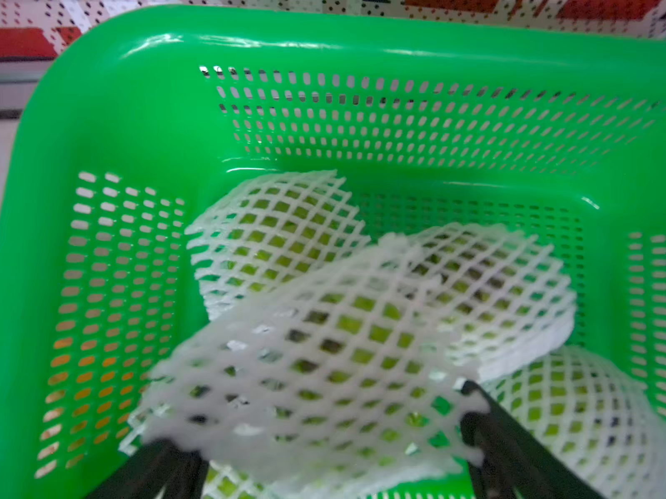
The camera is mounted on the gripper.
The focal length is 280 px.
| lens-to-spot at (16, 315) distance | 11.6 cm. |
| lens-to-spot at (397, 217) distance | 20.8 cm. |
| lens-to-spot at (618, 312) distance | 19.5 cm. |
